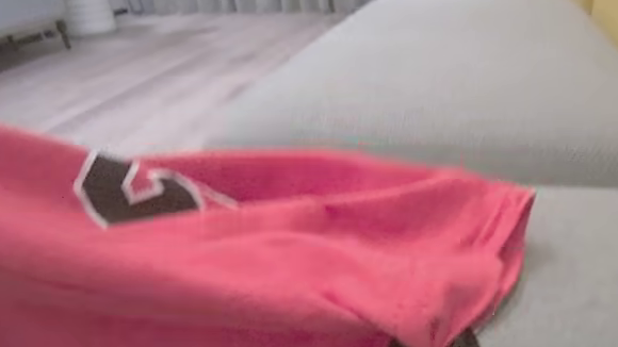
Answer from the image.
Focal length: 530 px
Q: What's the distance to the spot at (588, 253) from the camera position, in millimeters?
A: The camera is 250 mm from the spot at (588, 253).
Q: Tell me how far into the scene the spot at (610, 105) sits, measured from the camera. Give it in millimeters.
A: 550 mm from the camera.
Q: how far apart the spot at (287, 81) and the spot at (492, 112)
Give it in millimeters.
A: 266 mm or so.
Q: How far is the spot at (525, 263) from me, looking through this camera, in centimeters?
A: 24.7 cm.
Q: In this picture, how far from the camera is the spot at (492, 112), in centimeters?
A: Roughly 55.7 cm from the viewpoint.
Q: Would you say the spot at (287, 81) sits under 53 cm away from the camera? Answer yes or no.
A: no
